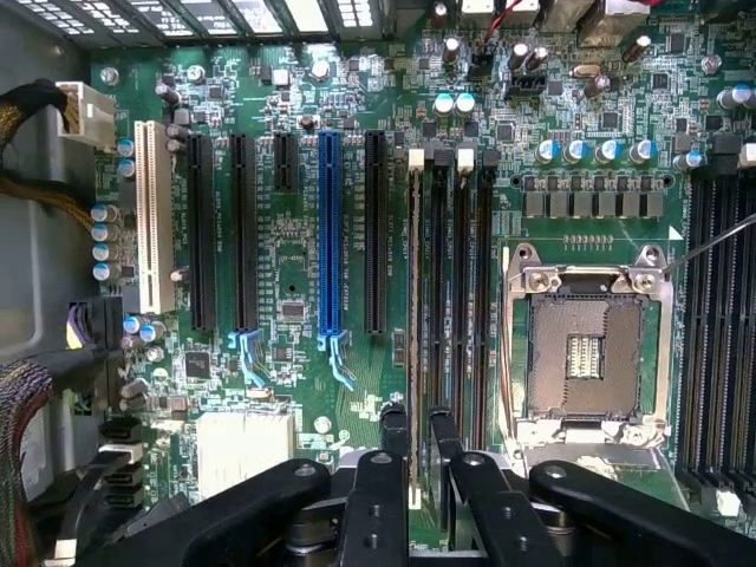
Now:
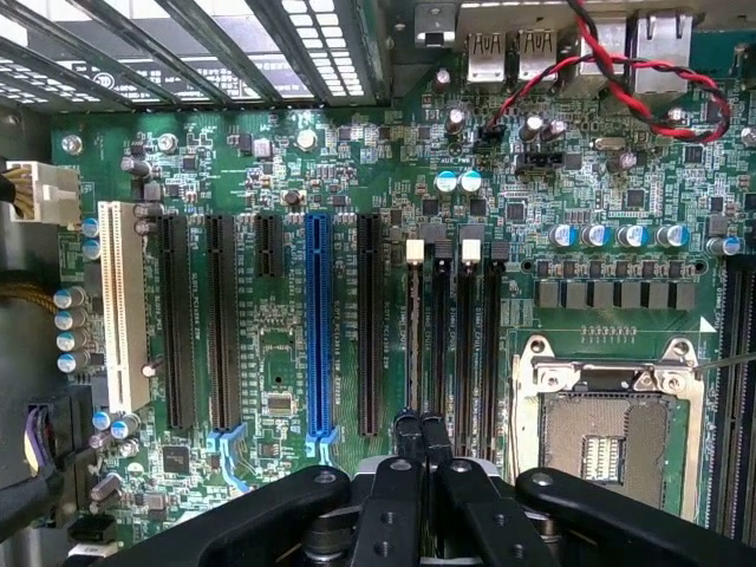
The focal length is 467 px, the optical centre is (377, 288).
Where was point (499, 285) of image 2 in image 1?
[490, 196]
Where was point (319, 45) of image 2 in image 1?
out of view
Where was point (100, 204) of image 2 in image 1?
[137, 124]
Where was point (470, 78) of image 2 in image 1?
[464, 10]
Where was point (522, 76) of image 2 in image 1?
[509, 7]
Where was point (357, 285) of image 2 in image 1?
[364, 199]
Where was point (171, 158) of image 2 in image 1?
[199, 88]
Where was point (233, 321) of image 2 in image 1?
[252, 234]
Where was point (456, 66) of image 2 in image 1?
[452, 4]
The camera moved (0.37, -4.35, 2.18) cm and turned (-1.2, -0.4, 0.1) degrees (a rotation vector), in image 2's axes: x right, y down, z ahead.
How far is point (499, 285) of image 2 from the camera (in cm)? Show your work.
In image 1: (490, 196)
Lens distortion: small
Corrected for the turn = (490, 196) rotated by (1.2, 0.4, -0.1) degrees = (494, 185)
Disparity in y = 185 - 285 = -100 px
Pixels from centre = 185 - 288 = -103 px
Depth = (focal length * move down - pixels from centre * move ahead) / disparity = (467 * (-4.35) - (-103) * 2.18) / (-100) = (-2031.45 - (-224.54)) / (-100) = -1806.91 / (-100) = 18.1 cm
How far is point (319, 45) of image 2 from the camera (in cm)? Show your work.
In image 1: out of view, so can't triangulate
Depth ≈ 12.7 cm
